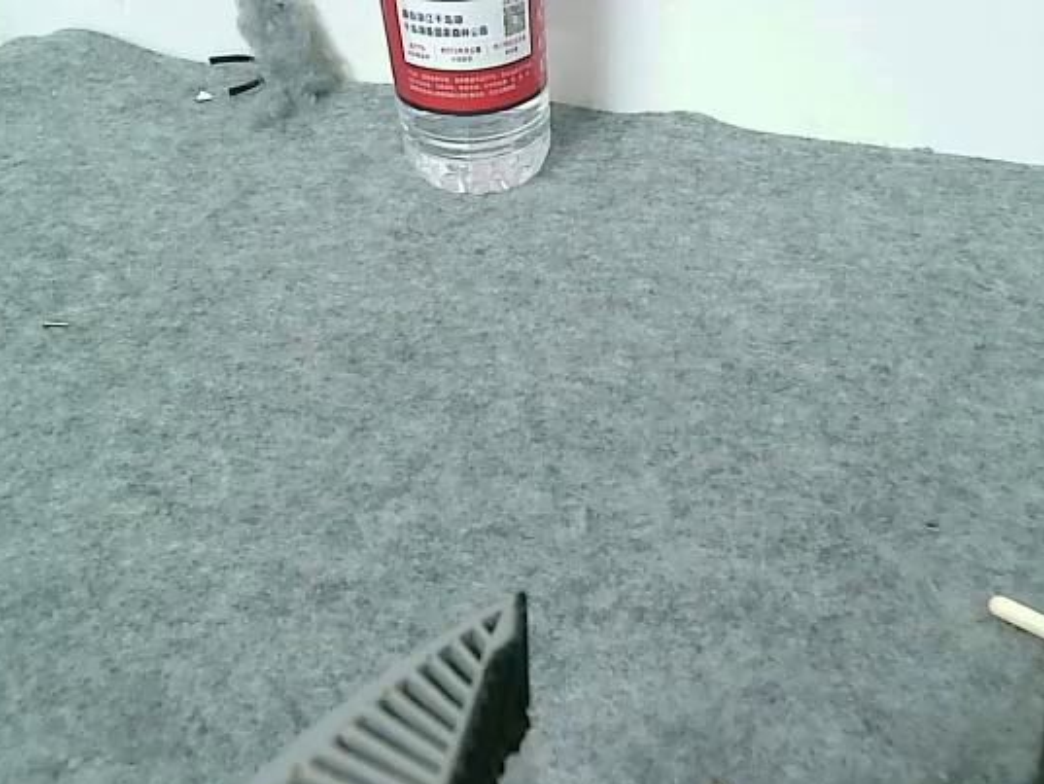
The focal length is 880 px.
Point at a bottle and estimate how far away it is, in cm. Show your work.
Pixel: (471, 88)
Edge pixels: (398, 99), (549, 89)
Apparent size = sqrt((549 - 398)^2 + (99 - 89)^2) = 151 px
Actual size: about 5.9 cm
Depth = focal length * actual size / apparent size = 880 * 5.9 / 151 = 34.4 cm
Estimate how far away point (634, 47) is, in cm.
38.7
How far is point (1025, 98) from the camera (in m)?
0.360
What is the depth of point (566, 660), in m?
0.217
